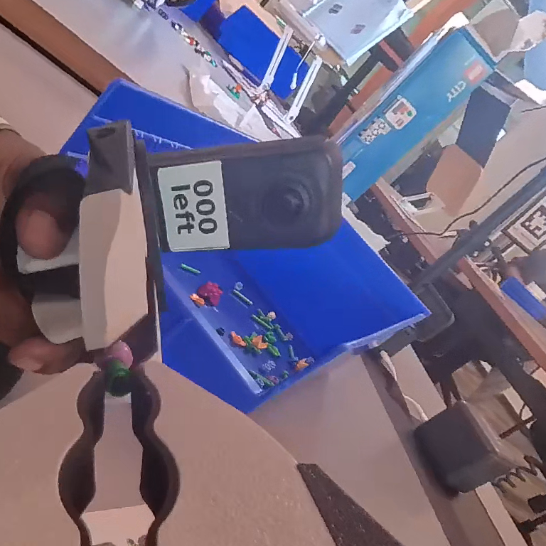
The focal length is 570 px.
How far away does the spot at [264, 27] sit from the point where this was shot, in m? 1.635 metres
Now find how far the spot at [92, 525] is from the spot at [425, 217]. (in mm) 3044 millimetres
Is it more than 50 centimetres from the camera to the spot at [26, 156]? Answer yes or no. No
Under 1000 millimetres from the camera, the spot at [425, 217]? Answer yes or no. No
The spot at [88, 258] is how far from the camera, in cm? 15.0 centimetres
